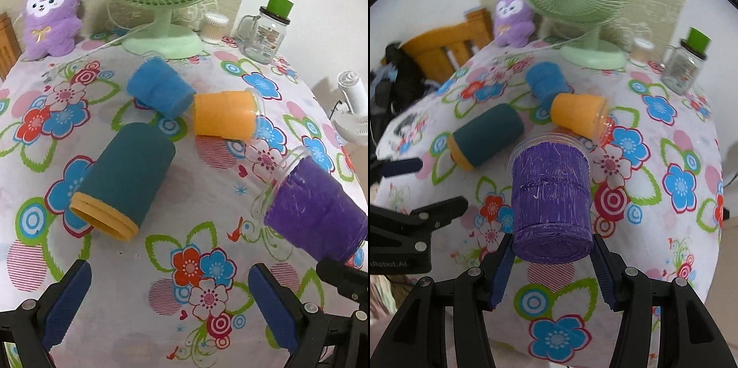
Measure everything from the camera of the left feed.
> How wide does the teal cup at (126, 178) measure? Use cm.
6.5cm
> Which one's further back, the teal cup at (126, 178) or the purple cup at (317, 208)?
the teal cup
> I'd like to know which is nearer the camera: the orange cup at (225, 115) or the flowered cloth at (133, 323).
the flowered cloth
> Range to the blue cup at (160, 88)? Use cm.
22.3cm
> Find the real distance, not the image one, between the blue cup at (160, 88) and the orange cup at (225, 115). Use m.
0.086m
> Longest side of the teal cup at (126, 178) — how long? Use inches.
4.6in
